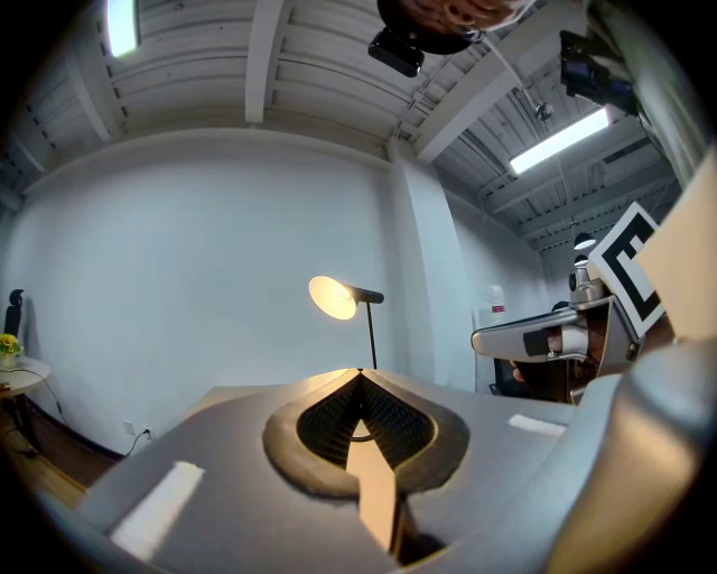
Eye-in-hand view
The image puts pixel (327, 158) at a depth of 1.38 m.
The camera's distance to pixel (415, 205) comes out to 1.31 m.
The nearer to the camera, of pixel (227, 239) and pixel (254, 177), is pixel (227, 239).
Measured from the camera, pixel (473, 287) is 1.67 m away.
